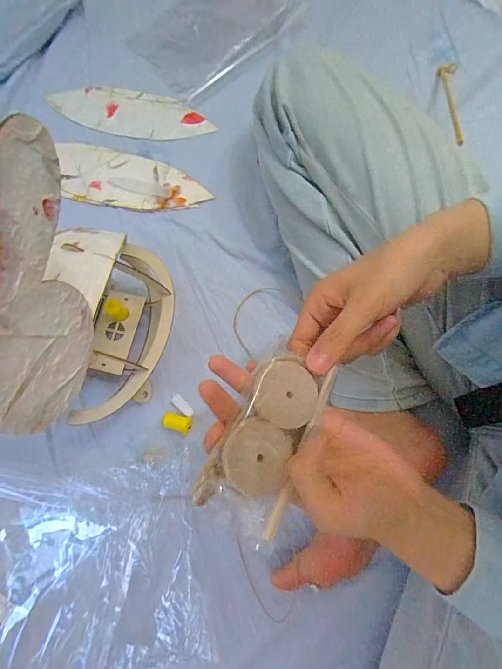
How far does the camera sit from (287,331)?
46.5cm

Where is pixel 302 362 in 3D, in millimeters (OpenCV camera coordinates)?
(37, 20, 255)

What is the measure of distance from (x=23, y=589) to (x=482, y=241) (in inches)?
22.24

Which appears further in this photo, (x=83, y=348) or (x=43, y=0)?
(x=43, y=0)

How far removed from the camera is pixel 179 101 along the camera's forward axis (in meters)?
0.563

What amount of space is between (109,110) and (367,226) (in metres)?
0.456

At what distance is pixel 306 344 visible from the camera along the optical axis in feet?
0.960

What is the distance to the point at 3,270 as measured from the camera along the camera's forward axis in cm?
20.5

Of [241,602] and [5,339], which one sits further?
[241,602]

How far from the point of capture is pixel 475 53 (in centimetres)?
55.2

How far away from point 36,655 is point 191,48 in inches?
33.34

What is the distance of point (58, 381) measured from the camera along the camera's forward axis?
0.908ft

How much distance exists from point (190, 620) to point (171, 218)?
0.487 m

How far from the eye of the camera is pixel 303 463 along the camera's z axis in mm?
232

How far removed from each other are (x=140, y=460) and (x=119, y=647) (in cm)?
18.3

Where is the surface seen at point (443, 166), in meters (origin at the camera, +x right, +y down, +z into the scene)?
(0.198, -0.173, 0.372)

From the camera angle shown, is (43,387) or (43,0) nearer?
(43,387)

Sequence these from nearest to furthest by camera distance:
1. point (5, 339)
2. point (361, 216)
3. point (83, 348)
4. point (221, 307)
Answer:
point (5, 339), point (83, 348), point (361, 216), point (221, 307)

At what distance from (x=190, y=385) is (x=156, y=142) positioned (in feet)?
1.231

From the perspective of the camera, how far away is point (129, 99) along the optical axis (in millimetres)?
569

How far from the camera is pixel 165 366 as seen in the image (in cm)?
45.8

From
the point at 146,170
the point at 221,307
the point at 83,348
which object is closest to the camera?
the point at 83,348

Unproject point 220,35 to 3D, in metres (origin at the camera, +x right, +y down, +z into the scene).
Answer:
(-0.049, -0.476, 0.575)
